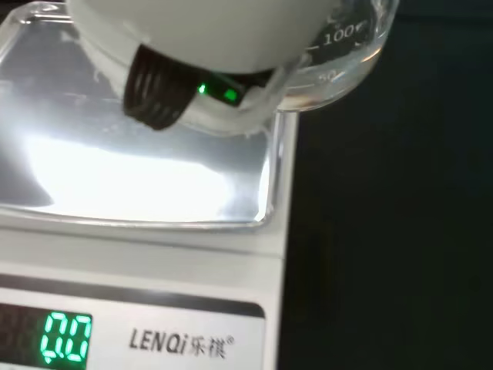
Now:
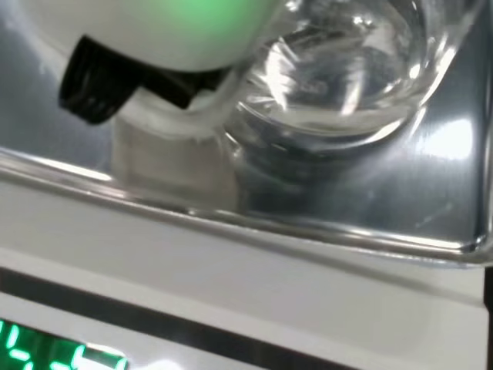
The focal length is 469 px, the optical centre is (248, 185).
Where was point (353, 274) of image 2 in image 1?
[211, 252]
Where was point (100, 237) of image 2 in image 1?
[70, 253]
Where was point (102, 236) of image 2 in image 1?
[71, 252]
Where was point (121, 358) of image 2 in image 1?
[86, 312]
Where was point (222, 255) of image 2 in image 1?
[139, 253]
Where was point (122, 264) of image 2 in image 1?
[83, 264]
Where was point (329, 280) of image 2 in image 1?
[198, 257]
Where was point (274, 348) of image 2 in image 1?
[169, 295]
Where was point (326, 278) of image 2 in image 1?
[196, 256]
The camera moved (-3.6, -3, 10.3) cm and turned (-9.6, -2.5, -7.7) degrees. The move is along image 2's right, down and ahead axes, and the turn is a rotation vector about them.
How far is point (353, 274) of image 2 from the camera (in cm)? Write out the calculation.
Same point in image 1: (211, 252)
Lens distortion: small
Corrected for the turn = (211, 252) rotated by (9.6, 2.5, 7.7) degrees = (228, 169)
Disparity in x = 228 - 353 = -125 px
Pixels from centre = 228 - 248 = -20 px
Depth = (focal length * move right - pixels from centre * move ahead) / disparity = (469 * (-3.6) - (-20) * 10.3) / (-125) = (-1688.4 - (-206)) / (-125) = -1482.4 / (-125) = 11.9 cm
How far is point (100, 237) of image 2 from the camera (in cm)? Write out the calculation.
Same point in image 1: (70, 253)
Lens distortion: small
Corrected for the turn = (70, 253) rotated by (9.6, 2.5, 7.7) degrees = (92, 151)
Disparity in y = 151 - 237 = -86 px
Pixels from centre = 151 - 185 = -34 px
Depth = (focal length * move down - pixels from centre * move ahead) / disparity = (469 * (-3) - (-34) * 10.3) / (-86) = (-1407 - (-350.2)) / (-86) = -1056.8 / (-86) = 12.3 cm
